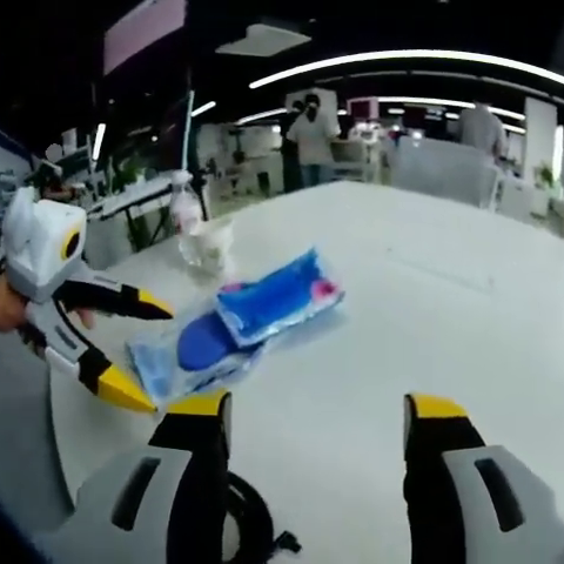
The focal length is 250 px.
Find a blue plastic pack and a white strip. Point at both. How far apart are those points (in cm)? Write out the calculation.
Blue plastic pack: at (256, 310), depth ~ 26.7 cm
White strip: at (243, 122), depth ~ 469.4 cm
Gap in the image plane ~ 409.0 cm
Depth gap = 469.4 - 26.7 = 442.7 cm
Distance = sqrt(gap in the image plane**2 + depth gap**2) = sqrt(409.0**2 + 442.7**2) = 602.7 cm
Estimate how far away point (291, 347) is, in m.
0.26
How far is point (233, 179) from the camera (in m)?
4.63
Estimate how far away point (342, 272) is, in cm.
38.9
